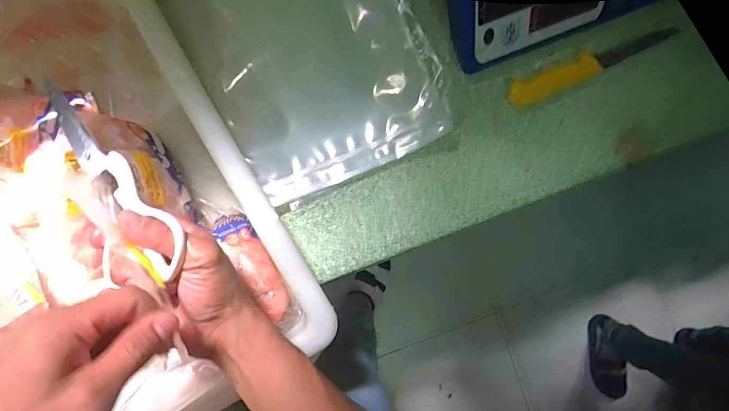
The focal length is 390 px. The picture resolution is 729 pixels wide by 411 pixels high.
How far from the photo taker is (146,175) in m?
0.39

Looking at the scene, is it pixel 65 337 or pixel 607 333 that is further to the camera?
pixel 607 333

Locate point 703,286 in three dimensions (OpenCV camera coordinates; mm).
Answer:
(1129, 269, 1312)

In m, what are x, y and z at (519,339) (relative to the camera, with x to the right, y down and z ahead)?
(0.535, 0.460, 1.356)

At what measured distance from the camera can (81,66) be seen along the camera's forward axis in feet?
1.50

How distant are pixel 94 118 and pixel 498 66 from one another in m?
0.46

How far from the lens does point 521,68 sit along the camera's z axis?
0.52 metres

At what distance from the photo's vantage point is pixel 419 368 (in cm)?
133.6

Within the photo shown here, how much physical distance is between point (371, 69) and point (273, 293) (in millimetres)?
296

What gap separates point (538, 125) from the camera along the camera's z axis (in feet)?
1.69

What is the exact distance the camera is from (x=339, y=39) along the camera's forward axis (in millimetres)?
508

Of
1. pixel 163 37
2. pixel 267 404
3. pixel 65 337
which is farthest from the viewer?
pixel 163 37

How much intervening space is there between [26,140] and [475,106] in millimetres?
512

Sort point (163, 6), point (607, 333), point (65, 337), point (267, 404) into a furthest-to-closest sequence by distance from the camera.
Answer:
point (607, 333)
point (163, 6)
point (267, 404)
point (65, 337)

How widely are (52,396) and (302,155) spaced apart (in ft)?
1.11

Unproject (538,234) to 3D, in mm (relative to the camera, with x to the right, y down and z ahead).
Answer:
(679, 115, 1538)

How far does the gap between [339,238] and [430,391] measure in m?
1.04

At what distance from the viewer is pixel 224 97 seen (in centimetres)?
49.0

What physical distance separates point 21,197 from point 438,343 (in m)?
1.20

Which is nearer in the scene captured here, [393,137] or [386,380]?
[393,137]

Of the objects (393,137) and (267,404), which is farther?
(393,137)

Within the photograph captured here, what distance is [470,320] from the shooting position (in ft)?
4.39

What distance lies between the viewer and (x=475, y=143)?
0.51 m
